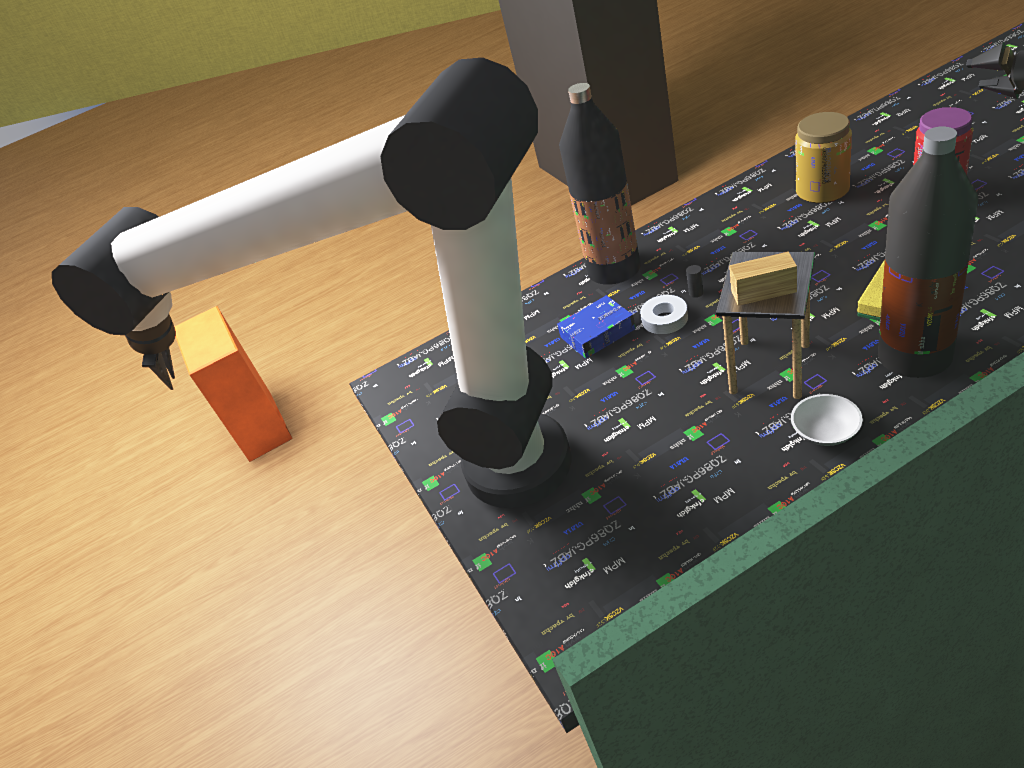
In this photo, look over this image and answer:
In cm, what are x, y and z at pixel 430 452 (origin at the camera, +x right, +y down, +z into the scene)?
(-11.3, 9.5, 114.6)

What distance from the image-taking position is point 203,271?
0.916m

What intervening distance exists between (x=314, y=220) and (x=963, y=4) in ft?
10.345

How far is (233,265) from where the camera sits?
904 millimetres

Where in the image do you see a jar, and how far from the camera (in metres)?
[823, 157], 1.280 metres

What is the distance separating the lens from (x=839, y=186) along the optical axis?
1.316 meters

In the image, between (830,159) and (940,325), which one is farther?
(830,159)

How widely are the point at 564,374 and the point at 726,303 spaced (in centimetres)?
28.2

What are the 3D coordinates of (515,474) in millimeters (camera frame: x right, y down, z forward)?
(4, 113, 1031)

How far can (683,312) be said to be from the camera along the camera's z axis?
120.1 centimetres

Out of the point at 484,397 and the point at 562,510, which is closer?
the point at 484,397

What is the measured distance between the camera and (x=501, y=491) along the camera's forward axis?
1.018 m

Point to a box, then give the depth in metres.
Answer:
[596, 326], 1.210 metres

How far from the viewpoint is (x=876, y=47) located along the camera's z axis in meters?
2.962

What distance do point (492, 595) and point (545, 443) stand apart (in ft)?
0.684

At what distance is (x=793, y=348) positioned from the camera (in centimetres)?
100.1

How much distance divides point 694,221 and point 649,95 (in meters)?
1.172

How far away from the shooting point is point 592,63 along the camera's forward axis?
7.441 ft
